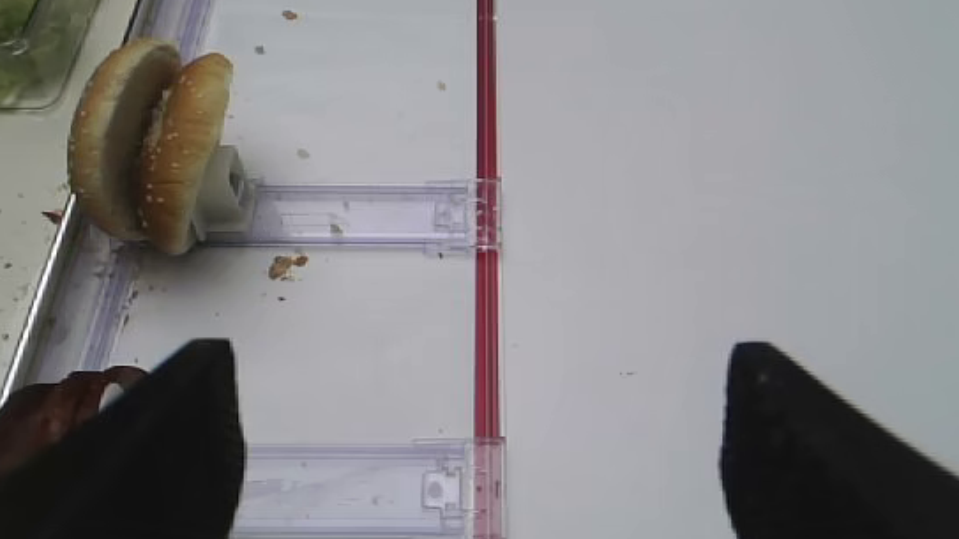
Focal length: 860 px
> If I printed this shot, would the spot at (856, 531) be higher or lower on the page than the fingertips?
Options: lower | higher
lower
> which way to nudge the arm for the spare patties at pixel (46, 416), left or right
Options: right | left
left
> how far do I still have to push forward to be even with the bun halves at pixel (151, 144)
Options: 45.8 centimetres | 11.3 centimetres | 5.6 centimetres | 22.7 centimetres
22.7 centimetres
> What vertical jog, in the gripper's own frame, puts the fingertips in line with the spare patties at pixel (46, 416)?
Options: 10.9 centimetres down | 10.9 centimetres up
10.9 centimetres down
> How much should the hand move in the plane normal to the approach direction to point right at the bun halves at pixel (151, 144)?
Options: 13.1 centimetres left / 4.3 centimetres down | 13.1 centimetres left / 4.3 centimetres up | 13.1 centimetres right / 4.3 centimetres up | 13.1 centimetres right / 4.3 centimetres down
13.1 centimetres left / 4.3 centimetres down
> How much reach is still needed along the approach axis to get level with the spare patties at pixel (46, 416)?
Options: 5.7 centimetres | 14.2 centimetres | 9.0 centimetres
14.2 centimetres
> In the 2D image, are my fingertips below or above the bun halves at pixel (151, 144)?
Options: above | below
below
